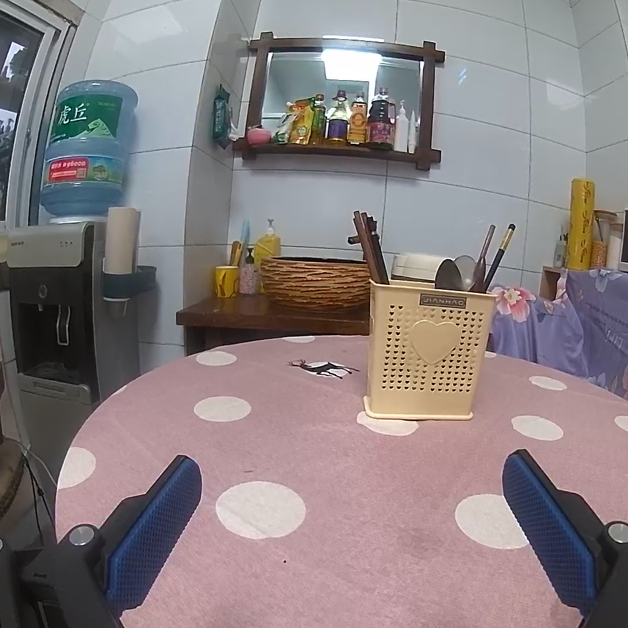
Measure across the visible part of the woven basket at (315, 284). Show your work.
Real size ≈ 14.6 cm
Edges: (311, 311), (314, 258)
Size in the image = √((314 − 311)² + (311 − 258)²) = 53 px
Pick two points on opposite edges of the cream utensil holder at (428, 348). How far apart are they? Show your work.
Real size ≈ 13.4 cm
Edges: (369, 349), (483, 356)
Size in the image = √((483 − 369)² + (356 − 349)²) = 114 px
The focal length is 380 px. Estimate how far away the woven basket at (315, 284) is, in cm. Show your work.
Depth = focal length × real size / size in the image = 380 × 14.6 / 53 = 104.7 cm
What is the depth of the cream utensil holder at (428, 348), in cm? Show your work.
Depth = focal length × real size / size in the image = 380 × 13.4 / 114 = 44.7 cm
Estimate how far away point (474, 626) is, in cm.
16.4
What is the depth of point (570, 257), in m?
1.226
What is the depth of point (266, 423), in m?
0.402
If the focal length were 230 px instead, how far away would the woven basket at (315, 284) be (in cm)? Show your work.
Depth = focal length × real size / size in the image = 230 × 14.6 / 53 = 63.4 cm
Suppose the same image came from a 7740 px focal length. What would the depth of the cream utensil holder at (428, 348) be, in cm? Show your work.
Depth = focal length × real size / size in the image = 7740 × 13.4 / 114 = 909.8 cm
